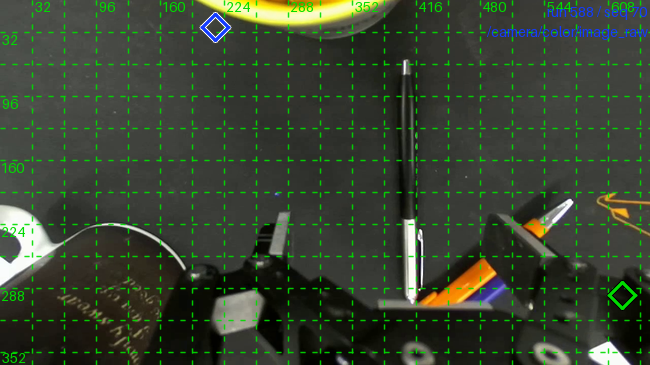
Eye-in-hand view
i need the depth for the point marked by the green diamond 4.1 inches
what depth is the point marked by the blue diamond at 6.4 inches
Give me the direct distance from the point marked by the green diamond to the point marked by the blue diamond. 7.3 inches
